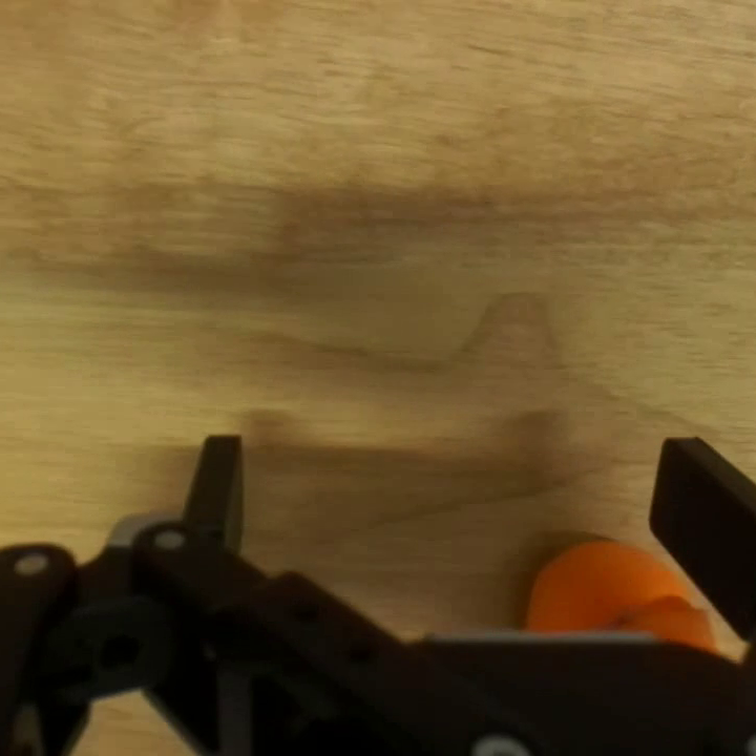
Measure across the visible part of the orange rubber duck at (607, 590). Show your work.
True span ≈ 3.7 cm
Edges: (535, 581), (692, 601)
Apparent span = √((692 - 535)² + (601 - 581)²) = 158 px
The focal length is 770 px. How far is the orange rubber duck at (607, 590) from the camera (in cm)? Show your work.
Depth = focal length · true span / apparent span = 770 · 3.7 / 158 = 18.0 cm
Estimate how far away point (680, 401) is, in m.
0.188
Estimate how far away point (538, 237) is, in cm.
18.3
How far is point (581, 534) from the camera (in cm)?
19.4
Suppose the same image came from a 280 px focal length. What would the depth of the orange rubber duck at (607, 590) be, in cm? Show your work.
Depth = focal length · true span / apparent span = 280 · 3.7 / 158 = 6.6 cm
